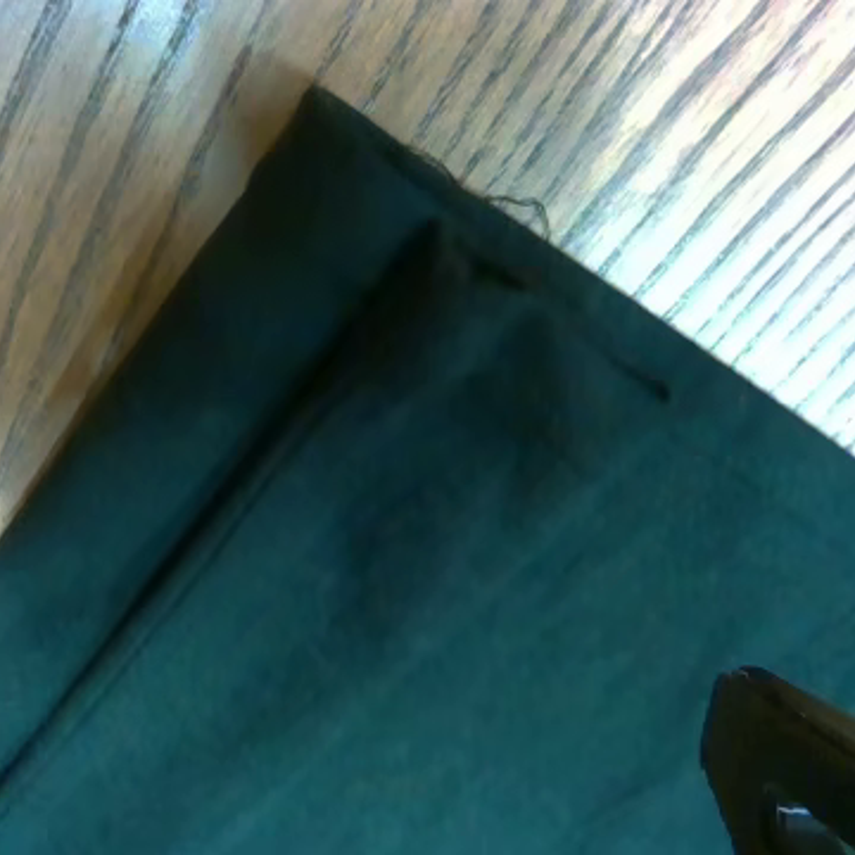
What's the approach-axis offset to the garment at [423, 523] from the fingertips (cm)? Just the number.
7.2
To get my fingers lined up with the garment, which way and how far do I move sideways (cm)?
1.7 to the right
